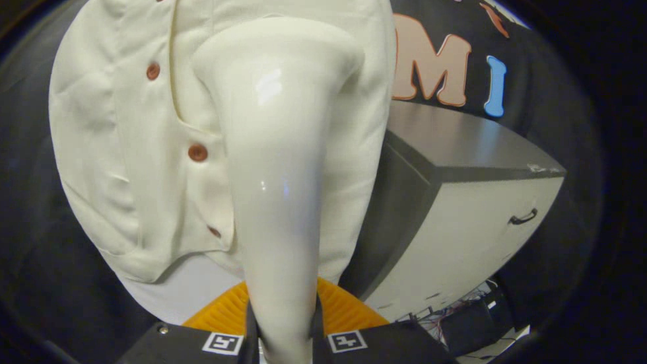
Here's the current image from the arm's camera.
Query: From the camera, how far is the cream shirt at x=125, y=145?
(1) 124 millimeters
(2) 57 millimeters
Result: 1
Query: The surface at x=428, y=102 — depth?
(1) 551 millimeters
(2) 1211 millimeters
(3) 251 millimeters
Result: 1
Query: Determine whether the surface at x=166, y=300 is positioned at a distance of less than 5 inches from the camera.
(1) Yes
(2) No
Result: 2
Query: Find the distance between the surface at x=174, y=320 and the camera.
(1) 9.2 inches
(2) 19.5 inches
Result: 1
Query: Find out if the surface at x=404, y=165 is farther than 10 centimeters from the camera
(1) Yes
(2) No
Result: 1
